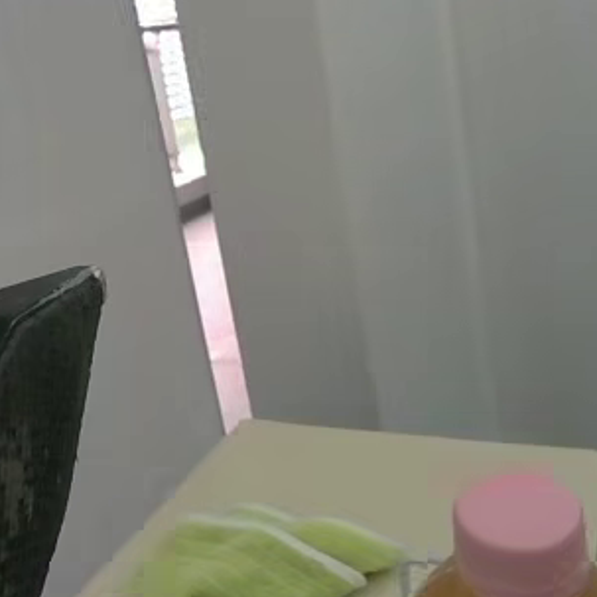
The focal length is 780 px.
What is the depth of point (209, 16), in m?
0.891
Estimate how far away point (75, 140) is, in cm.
80.1
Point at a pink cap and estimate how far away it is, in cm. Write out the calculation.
Location: (523, 517)
Endpoints: (455, 547), (585, 538)
Size in pixels = √((585 − 455)² + (547 − 538)²) = 130 px
Actual size ≈ 2.9 cm
Distance = focal length × actual size ÷ size in pixels = 780 × 2.9 ÷ 130 = 17.4 cm
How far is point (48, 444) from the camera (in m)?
0.080
